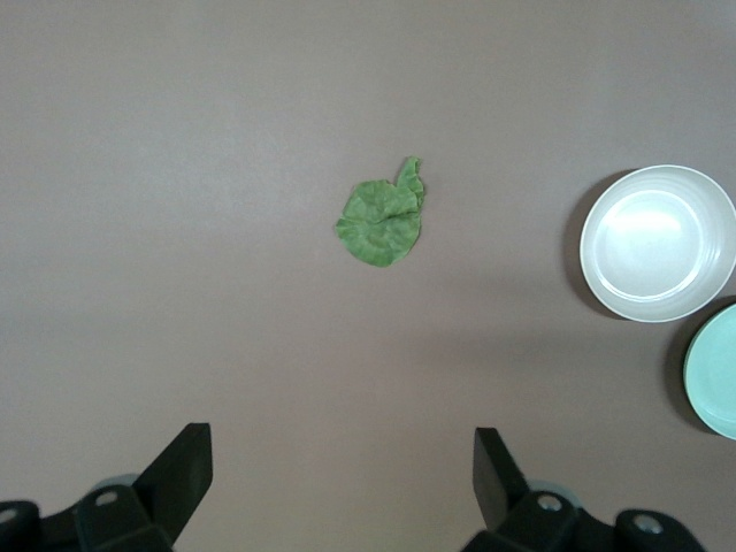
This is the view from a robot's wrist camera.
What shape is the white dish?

Round

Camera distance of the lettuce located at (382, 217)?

Roughly 575 millimetres from the viewpoint.

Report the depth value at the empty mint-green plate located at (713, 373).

591 millimetres.

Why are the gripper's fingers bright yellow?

They aren't yellow; the gripper's fingers are black.

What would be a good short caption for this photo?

Leafy green and dishes below a gripper

